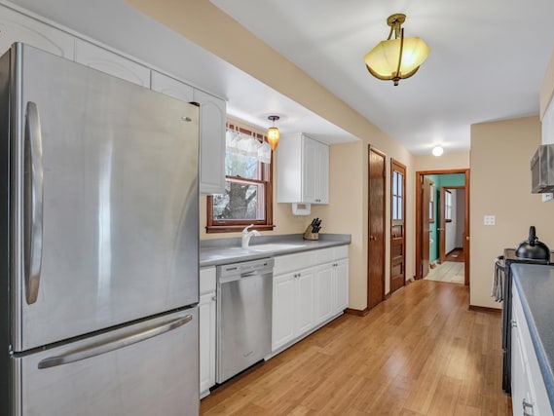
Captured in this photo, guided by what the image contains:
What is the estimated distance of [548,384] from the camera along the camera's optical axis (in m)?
0.71

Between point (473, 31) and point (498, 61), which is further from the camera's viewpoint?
point (498, 61)

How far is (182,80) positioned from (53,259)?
58.1 inches

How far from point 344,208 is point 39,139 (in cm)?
347

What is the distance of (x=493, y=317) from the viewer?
4024 millimetres

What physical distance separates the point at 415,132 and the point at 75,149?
461cm

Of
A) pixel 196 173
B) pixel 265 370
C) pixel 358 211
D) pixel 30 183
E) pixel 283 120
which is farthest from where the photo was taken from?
pixel 358 211

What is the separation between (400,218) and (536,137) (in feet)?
7.26

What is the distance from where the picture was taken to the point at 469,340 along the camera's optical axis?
10.7ft

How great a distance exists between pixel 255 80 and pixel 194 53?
0.50 metres

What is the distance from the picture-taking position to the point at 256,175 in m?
3.64

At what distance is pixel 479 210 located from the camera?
428cm

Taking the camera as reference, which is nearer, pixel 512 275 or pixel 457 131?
pixel 512 275

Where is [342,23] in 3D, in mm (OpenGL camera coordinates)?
(416, 1172, -2130)

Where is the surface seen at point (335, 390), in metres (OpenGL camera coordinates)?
(0.41, -1.27, -2.34)

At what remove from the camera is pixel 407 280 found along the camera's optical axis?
5.94 m

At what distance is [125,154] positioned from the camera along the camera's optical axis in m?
1.35

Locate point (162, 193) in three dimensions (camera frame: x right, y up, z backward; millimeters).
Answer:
(-508, 65, -1485)

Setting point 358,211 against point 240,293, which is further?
point 358,211

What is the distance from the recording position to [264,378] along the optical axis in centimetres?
248

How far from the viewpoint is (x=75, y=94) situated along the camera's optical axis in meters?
1.20

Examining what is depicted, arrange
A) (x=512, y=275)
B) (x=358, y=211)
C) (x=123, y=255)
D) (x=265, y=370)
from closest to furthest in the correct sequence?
(x=123, y=255)
(x=512, y=275)
(x=265, y=370)
(x=358, y=211)

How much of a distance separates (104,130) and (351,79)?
230 centimetres
